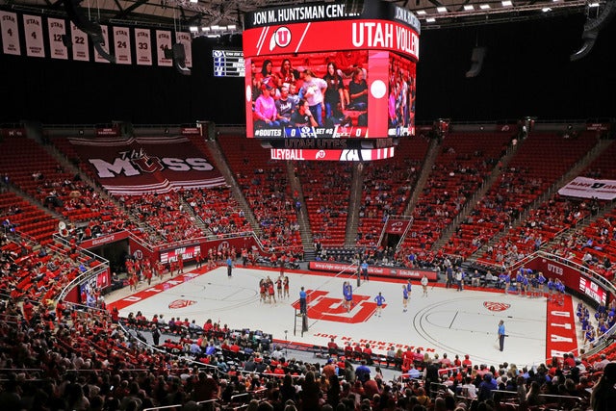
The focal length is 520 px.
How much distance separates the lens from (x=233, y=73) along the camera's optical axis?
125ft

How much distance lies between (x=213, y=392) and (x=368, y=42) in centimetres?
1577

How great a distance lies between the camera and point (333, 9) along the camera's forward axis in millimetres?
20516

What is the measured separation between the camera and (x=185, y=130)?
4538 cm

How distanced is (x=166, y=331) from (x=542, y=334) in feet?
50.6

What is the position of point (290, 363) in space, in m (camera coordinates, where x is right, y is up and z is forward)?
(-0.57, -5.08, 16.70)

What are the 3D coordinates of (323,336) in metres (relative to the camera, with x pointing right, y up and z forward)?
(0.66, -5.42, 21.50)

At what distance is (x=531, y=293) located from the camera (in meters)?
26.3

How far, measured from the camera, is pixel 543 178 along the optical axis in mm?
35031

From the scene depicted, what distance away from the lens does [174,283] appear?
98.6 ft

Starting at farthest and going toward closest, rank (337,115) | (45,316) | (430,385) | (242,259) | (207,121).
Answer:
(207,121) → (242,259) → (337,115) → (45,316) → (430,385)

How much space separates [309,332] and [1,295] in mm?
12036

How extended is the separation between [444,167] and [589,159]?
32.4ft

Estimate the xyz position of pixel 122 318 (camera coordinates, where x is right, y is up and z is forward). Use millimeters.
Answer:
(-8035, -4884, 22500)

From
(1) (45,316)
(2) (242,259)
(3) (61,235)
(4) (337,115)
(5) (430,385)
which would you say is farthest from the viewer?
(2) (242,259)

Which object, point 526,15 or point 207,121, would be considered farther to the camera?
point 207,121

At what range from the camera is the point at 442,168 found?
1574 inches

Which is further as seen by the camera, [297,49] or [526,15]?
[526,15]

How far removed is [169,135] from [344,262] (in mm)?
20860

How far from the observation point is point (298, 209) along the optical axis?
3894 centimetres

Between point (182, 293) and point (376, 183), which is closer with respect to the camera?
point (182, 293)

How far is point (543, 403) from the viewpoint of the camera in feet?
28.0

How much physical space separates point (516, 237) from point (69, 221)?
26067mm
